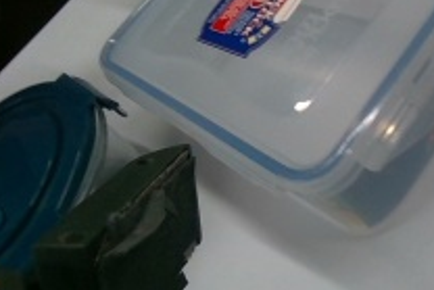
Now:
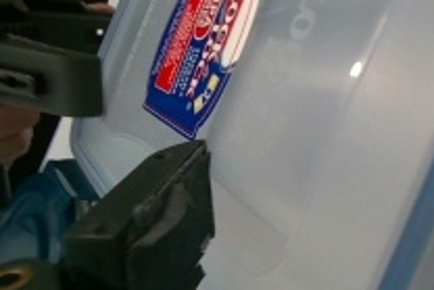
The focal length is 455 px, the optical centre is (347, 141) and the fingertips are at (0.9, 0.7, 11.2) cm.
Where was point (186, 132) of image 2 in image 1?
[240, 53]
